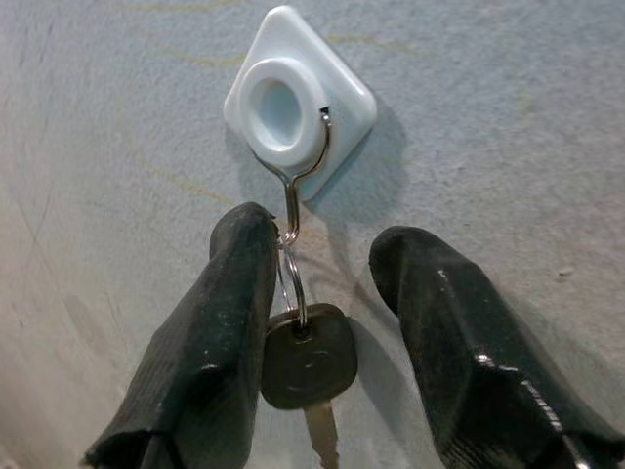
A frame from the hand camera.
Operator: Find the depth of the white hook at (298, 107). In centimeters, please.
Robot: 10.9 centimeters.
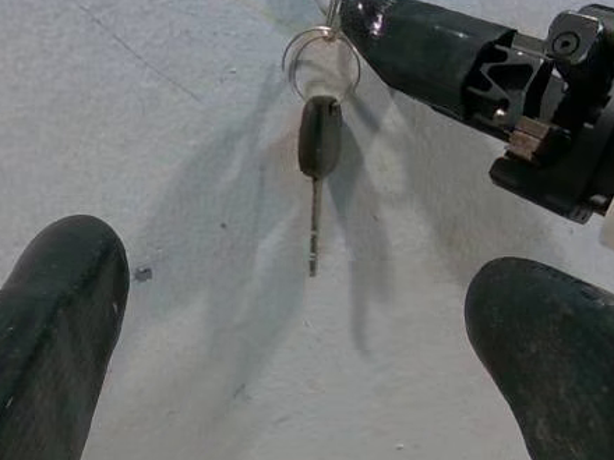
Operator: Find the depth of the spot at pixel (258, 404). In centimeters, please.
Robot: 30.5 centimeters.
